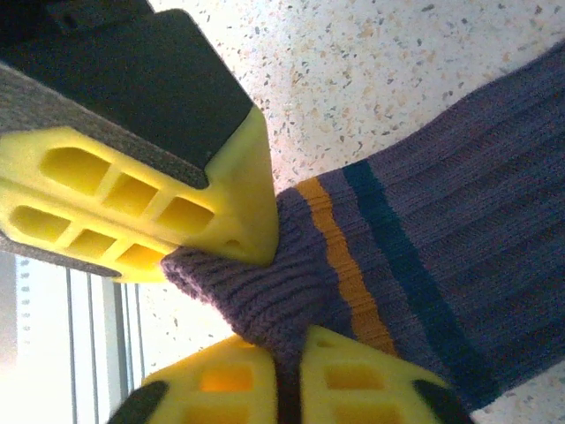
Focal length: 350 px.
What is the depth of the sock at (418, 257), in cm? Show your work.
True size ≈ 8.4 cm
Edges: (366, 159), (494, 400)
Size in pixels = √((494 - 366)² + (400 - 159)²) = 273 px
Distance from the camera = focal length × true size / size in pixels = 350 × 8.4 / 273 = 10.8 cm
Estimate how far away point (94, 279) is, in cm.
23.9
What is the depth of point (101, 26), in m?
0.06
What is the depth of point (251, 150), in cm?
7.7
